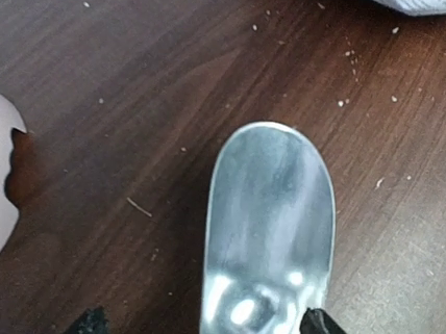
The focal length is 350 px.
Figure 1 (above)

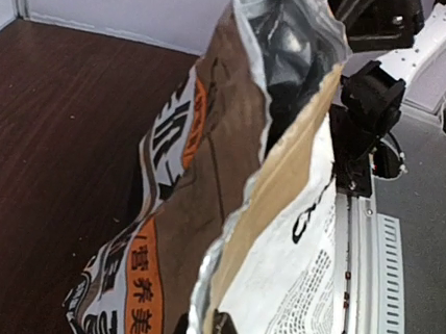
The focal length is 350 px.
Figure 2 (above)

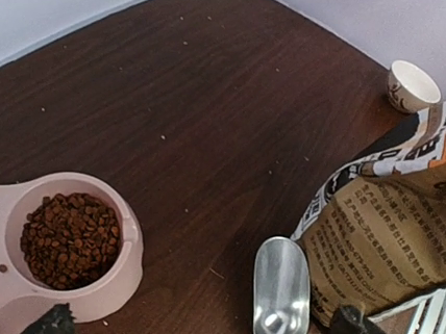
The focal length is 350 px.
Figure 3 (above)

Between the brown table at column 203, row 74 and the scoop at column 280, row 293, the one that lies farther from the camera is the brown table.
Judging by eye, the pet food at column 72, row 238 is 32 cm from the camera.
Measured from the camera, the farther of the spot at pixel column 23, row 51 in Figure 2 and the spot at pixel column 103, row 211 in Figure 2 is the spot at pixel column 23, row 51 in Figure 2.
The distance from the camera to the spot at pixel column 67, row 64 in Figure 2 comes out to 58 cm.
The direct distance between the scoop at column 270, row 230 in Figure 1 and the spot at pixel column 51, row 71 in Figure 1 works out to 21 cm.
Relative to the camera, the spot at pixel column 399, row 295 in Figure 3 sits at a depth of 25 cm.
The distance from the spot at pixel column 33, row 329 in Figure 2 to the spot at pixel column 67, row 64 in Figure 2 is 46 cm.
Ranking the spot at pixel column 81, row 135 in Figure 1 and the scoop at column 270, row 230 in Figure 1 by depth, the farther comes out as the spot at pixel column 81, row 135 in Figure 1.
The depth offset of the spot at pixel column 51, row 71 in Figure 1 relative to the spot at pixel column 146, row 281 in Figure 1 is 6 cm.
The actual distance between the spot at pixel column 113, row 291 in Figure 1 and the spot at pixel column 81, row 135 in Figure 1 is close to 11 cm.
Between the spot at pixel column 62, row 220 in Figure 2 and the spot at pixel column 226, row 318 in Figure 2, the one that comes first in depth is the spot at pixel column 226, row 318 in Figure 2.
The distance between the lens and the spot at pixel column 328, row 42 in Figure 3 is 72 cm.
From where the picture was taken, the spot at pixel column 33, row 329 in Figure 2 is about 30 cm away.
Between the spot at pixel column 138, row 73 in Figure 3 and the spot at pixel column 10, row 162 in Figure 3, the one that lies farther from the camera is the spot at pixel column 138, row 73 in Figure 3.
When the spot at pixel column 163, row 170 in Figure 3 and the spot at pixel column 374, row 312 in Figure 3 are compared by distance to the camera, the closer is the spot at pixel column 374, row 312 in Figure 3.
